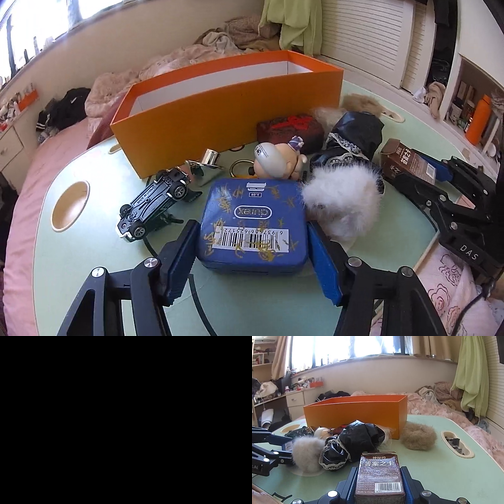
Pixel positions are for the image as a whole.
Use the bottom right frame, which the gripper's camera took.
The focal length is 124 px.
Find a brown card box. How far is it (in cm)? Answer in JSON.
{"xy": [380, 476], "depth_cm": 10.3}
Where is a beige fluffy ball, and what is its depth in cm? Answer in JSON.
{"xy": [419, 436], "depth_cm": 17.1}
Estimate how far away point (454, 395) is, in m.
0.932
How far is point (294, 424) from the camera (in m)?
0.371
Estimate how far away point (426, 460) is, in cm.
15.8
